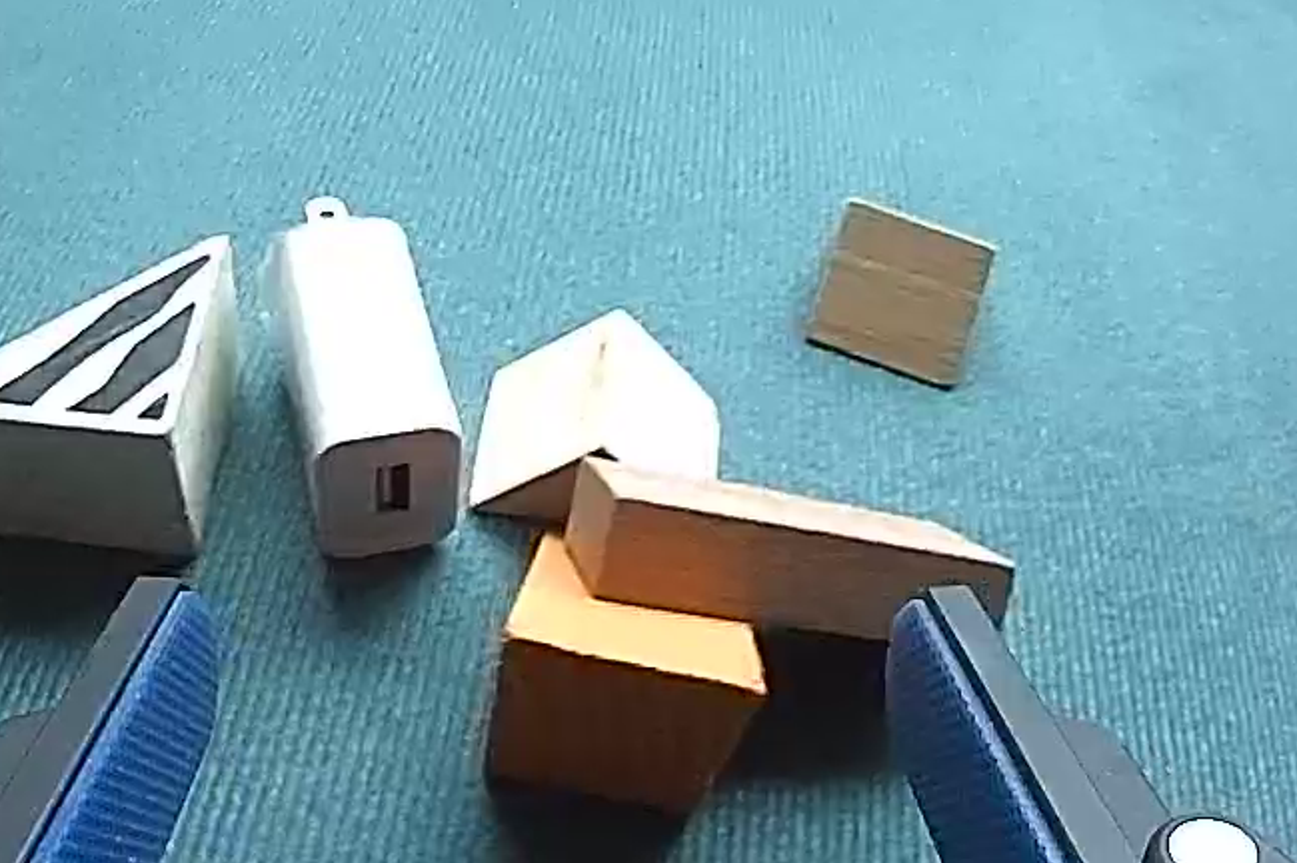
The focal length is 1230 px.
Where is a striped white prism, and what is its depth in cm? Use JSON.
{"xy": [84, 410], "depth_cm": 15.8}
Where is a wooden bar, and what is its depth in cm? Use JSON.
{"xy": [784, 550], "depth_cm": 15.0}
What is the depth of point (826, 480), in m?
0.199
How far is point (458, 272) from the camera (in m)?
0.228
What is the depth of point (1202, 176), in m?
0.276
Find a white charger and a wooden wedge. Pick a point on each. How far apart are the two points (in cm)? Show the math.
White charger: pixel (364, 390), depth ≈ 16.7 cm
Wooden wedge: pixel (904, 290), depth ≈ 22.0 cm
Gap across the image ≈ 9.2 cm
Depth gap = 22.0 - 16.7 = 5.3 cm
Straight-line distance = sqrt(gap across the image^2 + depth gap^2) = sqrt(9.2^2 + 5.3^2) = 10.6 cm
